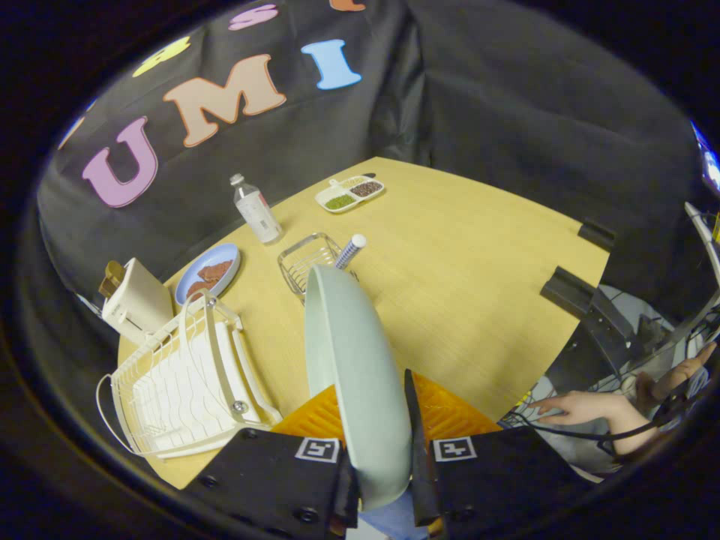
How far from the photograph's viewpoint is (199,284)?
0.494 meters

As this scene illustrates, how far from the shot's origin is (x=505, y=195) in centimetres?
45.1

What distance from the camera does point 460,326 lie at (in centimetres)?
27.6

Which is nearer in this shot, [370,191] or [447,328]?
[447,328]

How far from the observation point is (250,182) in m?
0.758

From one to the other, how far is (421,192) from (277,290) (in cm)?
40.4

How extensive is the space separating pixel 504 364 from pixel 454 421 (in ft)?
0.643

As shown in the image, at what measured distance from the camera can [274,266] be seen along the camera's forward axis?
1.572ft

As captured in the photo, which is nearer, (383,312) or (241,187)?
(383,312)

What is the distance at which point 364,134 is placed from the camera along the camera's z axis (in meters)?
0.804

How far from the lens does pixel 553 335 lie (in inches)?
8.48

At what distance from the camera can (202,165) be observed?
618mm

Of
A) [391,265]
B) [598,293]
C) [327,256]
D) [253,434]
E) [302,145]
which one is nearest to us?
[253,434]

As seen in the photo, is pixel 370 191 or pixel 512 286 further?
pixel 370 191

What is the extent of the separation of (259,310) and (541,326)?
430 mm

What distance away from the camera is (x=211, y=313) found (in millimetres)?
303

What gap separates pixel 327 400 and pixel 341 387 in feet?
0.113

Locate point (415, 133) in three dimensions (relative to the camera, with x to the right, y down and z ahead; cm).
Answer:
(20.6, -64.8, 84.8)

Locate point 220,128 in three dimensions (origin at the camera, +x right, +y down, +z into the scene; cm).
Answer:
(-47.4, -52.9, 57.0)

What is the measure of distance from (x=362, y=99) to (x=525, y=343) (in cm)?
98.2

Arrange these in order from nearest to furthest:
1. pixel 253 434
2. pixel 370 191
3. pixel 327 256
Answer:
pixel 253 434 → pixel 327 256 → pixel 370 191

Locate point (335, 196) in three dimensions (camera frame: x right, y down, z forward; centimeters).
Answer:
(-6.6, -21.4, 60.2)

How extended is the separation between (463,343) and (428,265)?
155mm
